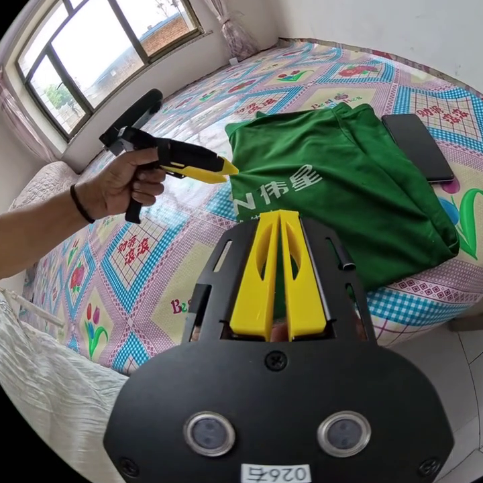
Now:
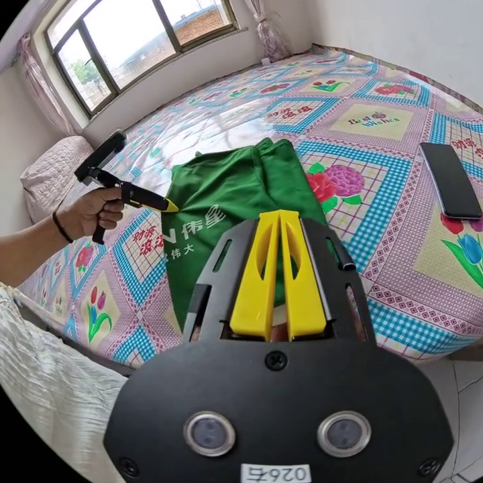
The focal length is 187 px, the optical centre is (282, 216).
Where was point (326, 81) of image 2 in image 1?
[290, 72]
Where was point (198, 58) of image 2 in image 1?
[166, 67]
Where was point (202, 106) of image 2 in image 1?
[174, 113]
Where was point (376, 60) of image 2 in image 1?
[340, 45]
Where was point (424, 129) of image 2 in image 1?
[388, 103]
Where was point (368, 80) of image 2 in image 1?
[332, 65]
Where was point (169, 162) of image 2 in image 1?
hidden
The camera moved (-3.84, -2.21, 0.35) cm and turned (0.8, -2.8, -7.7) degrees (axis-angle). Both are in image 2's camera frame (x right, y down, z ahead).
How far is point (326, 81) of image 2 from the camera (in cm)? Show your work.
Same point in image 1: (290, 72)
Lens distortion: too large to triangulate
Estimated depth ~ 73.3 cm
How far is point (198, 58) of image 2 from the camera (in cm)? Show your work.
Same point in image 1: (166, 67)
Lens distortion: too large to triangulate
Estimated depth ~ 135.3 cm
